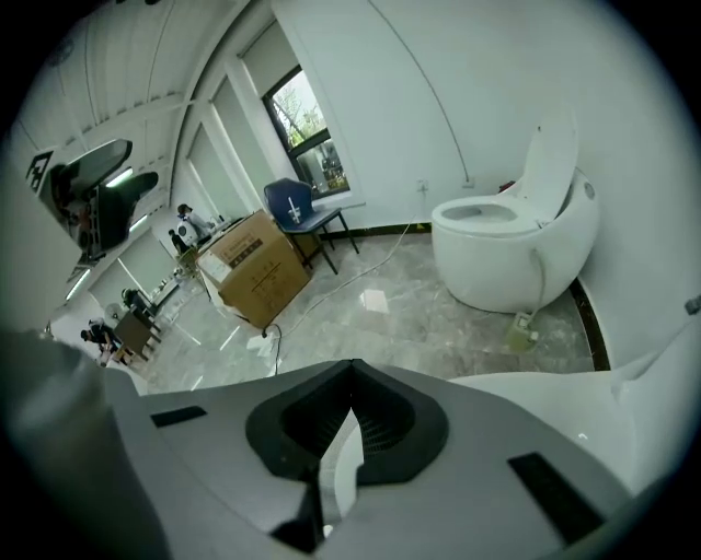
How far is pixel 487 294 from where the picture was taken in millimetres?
563

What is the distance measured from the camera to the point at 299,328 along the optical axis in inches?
39.01

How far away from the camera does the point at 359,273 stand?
47.52 inches

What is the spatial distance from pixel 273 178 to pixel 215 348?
1844 millimetres

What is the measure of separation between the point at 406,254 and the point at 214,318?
2049mm

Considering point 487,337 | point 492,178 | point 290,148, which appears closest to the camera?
point 487,337

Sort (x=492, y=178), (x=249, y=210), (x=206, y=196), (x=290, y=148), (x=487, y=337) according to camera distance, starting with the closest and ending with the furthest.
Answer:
(x=487, y=337), (x=492, y=178), (x=290, y=148), (x=249, y=210), (x=206, y=196)

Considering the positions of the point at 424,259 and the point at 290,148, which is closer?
the point at 424,259

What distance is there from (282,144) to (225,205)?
1.872 m

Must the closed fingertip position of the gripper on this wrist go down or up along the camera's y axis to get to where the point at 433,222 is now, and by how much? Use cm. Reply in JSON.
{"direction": "up", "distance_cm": 29.1}

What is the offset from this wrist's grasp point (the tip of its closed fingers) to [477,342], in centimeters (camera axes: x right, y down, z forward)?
(52.9, 21.0, 46.5)

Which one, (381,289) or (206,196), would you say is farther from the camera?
(206,196)

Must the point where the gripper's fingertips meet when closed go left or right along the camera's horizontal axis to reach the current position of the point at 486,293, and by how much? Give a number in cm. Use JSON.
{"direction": "right", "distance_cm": 55.4}

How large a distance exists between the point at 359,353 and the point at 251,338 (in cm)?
83.6

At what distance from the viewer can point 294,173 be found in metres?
1.724

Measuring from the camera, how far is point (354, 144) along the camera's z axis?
1.096 metres

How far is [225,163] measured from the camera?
67.79 inches

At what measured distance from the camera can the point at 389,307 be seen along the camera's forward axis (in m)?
0.885

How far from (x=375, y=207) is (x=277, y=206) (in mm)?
826

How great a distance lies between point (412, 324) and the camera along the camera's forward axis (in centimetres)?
76.0

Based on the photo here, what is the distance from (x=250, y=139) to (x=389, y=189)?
6.003ft

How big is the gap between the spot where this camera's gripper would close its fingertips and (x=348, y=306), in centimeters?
89.7

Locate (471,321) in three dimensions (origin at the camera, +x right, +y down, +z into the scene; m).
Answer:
(0.547, 0.188, 0.651)

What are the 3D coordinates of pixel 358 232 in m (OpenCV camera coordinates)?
(0.072, -0.485, 1.652)

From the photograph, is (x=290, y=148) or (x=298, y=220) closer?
(x=298, y=220)

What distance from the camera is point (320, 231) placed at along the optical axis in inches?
73.20

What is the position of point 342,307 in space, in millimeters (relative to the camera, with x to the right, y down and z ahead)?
(-58, 172, 1006)
